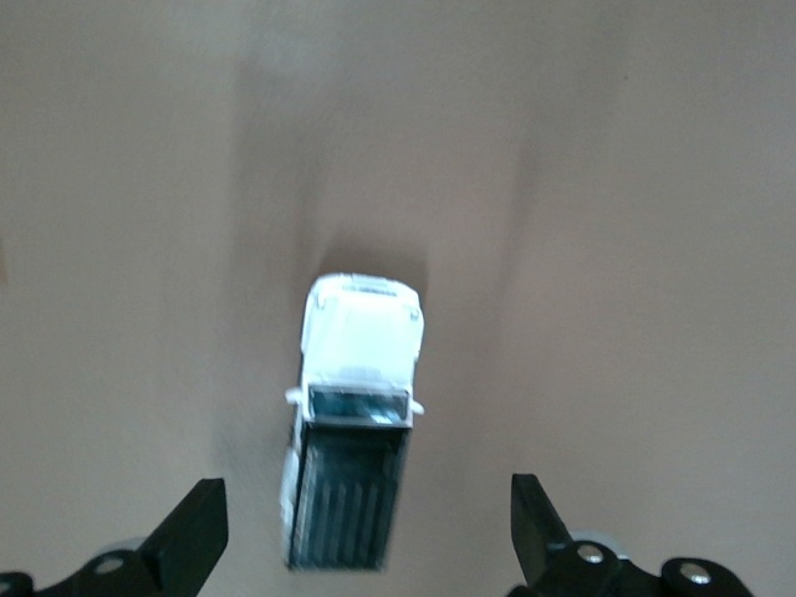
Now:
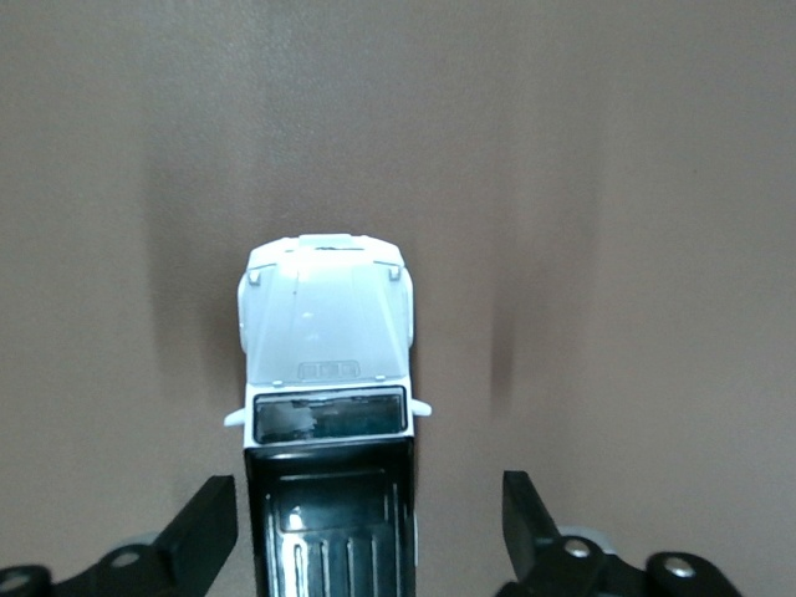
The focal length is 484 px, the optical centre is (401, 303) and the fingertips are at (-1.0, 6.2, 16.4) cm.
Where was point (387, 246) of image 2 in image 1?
[411, 293]
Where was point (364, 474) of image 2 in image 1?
[375, 444]
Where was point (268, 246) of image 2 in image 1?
[328, 280]
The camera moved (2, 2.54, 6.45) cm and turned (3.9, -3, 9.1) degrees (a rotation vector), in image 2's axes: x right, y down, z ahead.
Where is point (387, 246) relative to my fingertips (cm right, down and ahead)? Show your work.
Match in image 1: (411, 293)
Lens distortion: small
With the camera's turn undone = (411, 293) rotated by (-3.9, 3, -9.1) degrees = (437, 322)
Disparity in y = 322 - 246 = 76 px
Pixels from centre = 322 - 303 = 19 px
Depth = (focal length * move down - pixels from centre * move ahead) / disparity = (484 * 2.54 - 19 * 6.45) / 76 = (1229.36 - 122.55) / 76 = 1106.81 / 76 = 14.6 cm
Right of the camera = (x - centre x) * depth / focal length = (387 - 401) * 14.6 / 484 = -0.4 cm
Down from the camera = (y - centre y) * depth / focal length = (246 - 303) * 14.6 / 484 = -1.7 cm
Offset = (right, down, depth) - fingertips = (-0.4, -1.7, 14.6) - (-1.0, 6.2, 16.4) = (0.6, -7.9, -1.8) cm
Between the fingers? no
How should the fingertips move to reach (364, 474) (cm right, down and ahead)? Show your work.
Match in image 1: (375, 444)
Lens distortion: small
With the camera's turn undone = (375, 444) rotated by (-3.9, 3, -9.1) degrees = (426, 481)
Disparity in x = 426 - 364 = 62 px
Pixels from centre = 426 - 401 = 25 px
Depth = (focal length * move right - pixels from centre * move ahead) / disparity = (484 * 2 - 25 * 6.45) / 62 = (968 - 161.25) / 62 = 806.75 / 62 = 13.0 cm
Right of the camera = (x - centre x) * depth / focal length = (364 - 401) * 13.0 / 484 = -1.0 cm
Down from the camera = (y - centre y) * depth / focal length = (474 - 303) * 13.0 / 484 = 4.6 cm
Offset = (right, down, depth) - fingertips = (-1.0, 4.6, 13.0) - (-1.0, 6.2, 16.4) = (0.0, -1.6, -3.4) cm
Between the fingers? no
